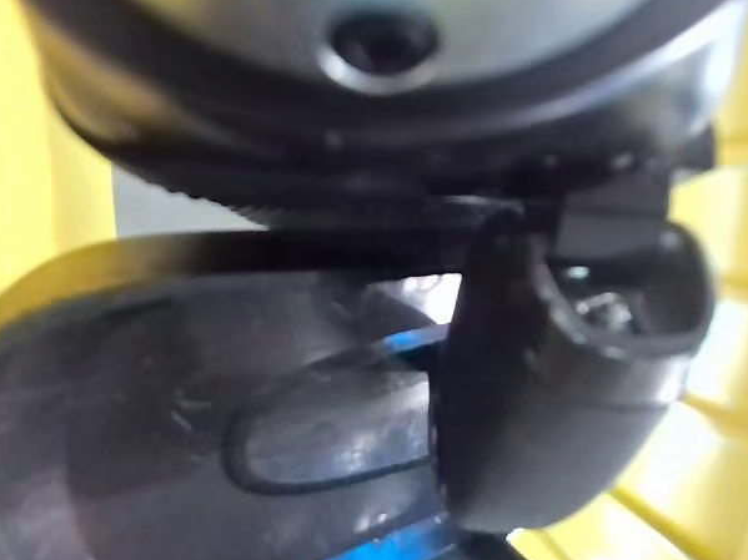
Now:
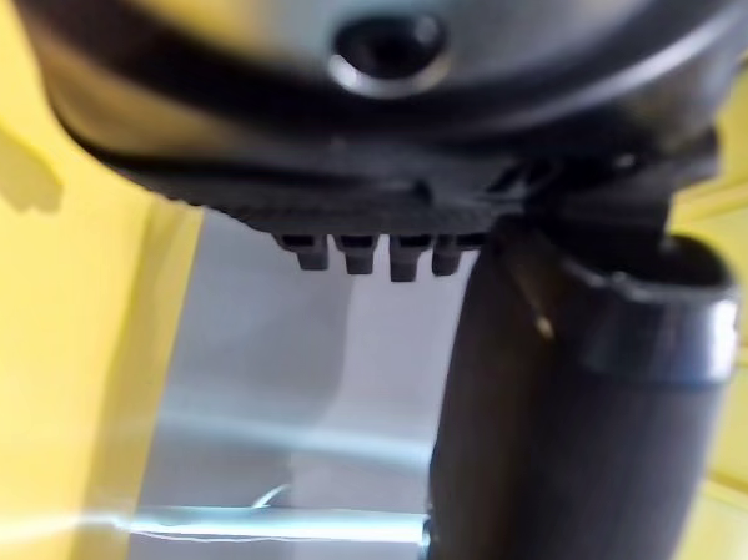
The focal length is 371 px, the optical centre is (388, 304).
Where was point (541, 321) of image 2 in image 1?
on the gripper
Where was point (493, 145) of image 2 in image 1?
on the gripper
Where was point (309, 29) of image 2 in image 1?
moved
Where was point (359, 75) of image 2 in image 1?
moved
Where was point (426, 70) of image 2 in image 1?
moved
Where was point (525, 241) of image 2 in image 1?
on the gripper
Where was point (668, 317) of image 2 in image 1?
moved
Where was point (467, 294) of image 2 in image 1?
on the gripper
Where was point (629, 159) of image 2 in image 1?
on the gripper
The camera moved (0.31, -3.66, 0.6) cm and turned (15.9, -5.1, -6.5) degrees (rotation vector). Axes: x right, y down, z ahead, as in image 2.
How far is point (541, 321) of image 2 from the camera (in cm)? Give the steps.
Same point in image 1: it moves with the camera, so can't triangulate
Depth by eye ≈ 4.8 cm
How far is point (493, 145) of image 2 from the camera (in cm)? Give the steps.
Same point in image 1: it moves with the camera, so can't triangulate
Depth by eye ≈ 4.7 cm
